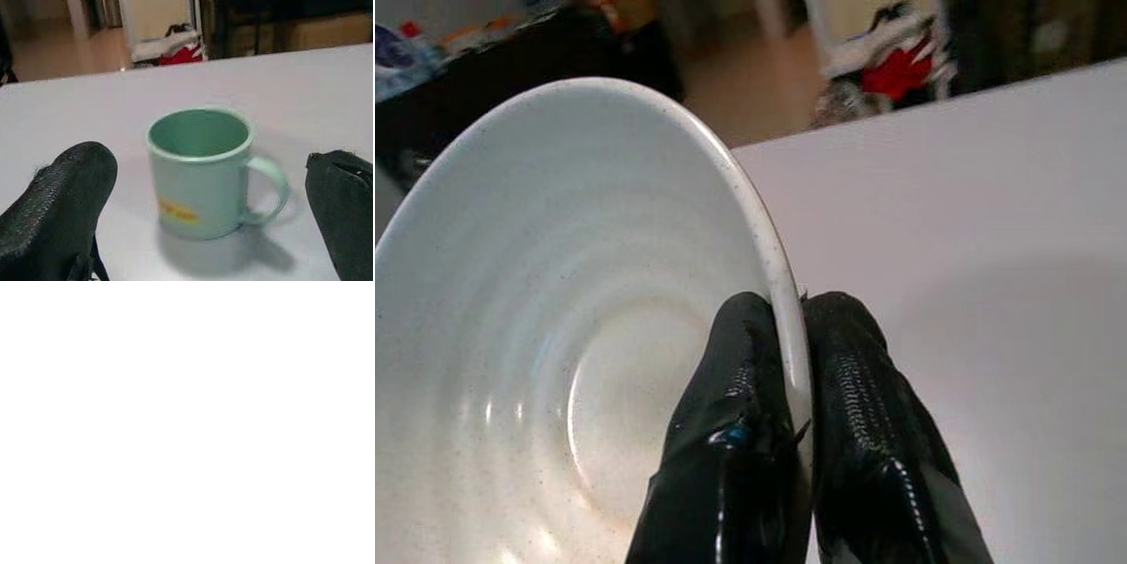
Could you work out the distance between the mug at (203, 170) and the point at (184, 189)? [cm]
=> 2.1 centimetres
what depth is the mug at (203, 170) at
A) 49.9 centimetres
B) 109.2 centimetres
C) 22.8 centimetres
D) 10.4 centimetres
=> C)
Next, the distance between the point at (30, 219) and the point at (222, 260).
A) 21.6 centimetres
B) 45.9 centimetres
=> A)
